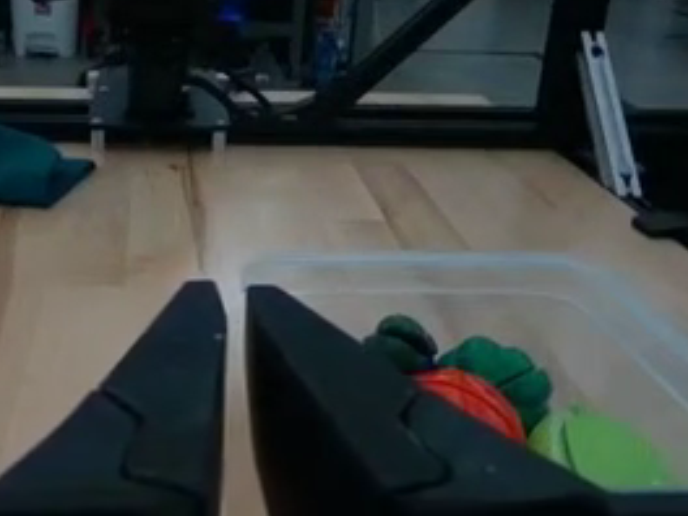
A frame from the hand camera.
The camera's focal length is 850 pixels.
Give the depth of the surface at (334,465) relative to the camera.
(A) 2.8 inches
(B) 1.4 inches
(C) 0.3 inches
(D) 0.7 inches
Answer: A
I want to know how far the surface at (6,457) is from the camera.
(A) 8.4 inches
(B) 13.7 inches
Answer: B
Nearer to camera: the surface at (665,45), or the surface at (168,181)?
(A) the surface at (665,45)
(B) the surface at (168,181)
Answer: B
